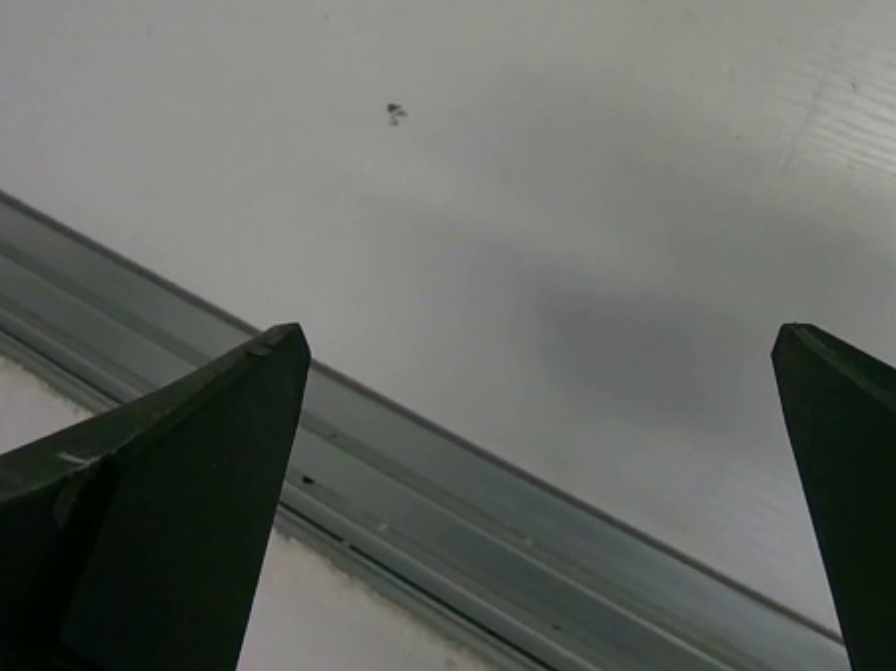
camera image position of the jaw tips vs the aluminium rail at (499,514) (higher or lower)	higher
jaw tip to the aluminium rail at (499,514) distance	19.1 cm
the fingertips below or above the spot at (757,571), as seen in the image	above
